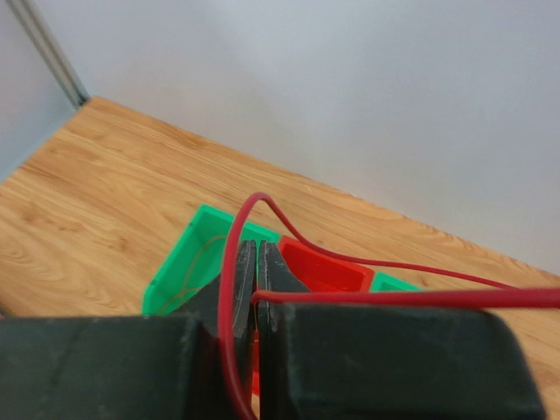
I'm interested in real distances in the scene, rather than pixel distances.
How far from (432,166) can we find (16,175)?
688mm

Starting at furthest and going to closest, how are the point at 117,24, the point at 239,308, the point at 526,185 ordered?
1. the point at 117,24
2. the point at 526,185
3. the point at 239,308

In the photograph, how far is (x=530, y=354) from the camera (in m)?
0.47

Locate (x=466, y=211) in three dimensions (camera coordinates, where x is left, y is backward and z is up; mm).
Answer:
(-246, -510, -2)

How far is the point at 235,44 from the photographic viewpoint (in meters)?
0.47

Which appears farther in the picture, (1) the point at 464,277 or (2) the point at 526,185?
(1) the point at 464,277

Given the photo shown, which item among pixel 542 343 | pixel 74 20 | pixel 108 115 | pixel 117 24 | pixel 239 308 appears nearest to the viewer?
pixel 239 308

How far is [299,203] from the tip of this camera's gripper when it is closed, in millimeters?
452

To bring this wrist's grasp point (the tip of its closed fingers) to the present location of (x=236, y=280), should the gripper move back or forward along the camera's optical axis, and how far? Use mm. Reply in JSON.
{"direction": "back", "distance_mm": 50}

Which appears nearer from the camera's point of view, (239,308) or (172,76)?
(239,308)

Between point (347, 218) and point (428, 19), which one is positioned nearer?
point (428, 19)

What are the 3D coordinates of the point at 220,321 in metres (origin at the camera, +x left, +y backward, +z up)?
(0.011, -0.071, -0.021)

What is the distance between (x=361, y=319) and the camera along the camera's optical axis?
0.114 ft

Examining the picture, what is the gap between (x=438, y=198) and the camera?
20.34 inches

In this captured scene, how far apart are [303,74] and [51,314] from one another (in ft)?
1.56

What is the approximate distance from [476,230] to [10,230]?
0.71m

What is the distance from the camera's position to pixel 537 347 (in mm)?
477

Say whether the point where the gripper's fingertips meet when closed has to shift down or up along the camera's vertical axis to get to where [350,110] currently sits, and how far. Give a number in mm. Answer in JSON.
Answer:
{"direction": "up", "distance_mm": 139}

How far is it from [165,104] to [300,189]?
11.23 inches

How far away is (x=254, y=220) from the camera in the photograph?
58.4 centimetres

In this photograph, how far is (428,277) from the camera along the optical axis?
528 millimetres

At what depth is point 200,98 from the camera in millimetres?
594

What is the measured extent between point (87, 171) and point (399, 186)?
52.3cm

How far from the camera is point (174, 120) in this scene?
68.4cm

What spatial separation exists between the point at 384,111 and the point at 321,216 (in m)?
0.20

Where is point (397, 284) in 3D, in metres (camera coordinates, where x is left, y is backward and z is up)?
(-0.134, -0.440, -0.086)

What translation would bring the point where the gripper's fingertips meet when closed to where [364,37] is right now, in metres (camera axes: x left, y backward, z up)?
(-0.095, -0.233, 0.191)
